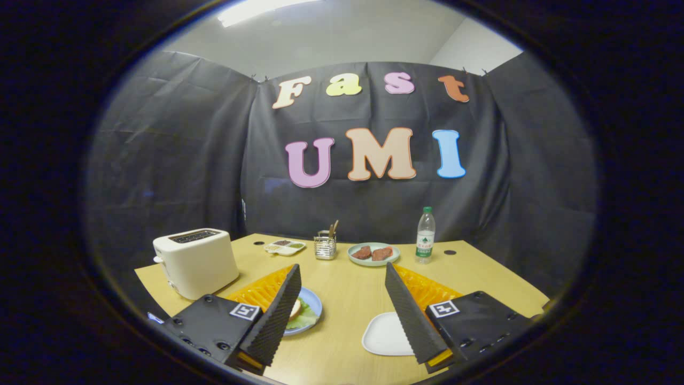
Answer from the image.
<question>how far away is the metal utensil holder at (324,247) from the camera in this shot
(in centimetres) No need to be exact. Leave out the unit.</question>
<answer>69</answer>
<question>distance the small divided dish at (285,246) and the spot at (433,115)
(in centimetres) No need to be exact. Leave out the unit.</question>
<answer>121</answer>
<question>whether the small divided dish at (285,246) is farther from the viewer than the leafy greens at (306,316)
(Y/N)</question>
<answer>Y</answer>
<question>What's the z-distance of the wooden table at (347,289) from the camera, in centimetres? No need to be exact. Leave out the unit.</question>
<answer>45</answer>
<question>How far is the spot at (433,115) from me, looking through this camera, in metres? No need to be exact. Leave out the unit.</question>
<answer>0.89</answer>
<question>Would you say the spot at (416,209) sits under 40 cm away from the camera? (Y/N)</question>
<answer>N</answer>
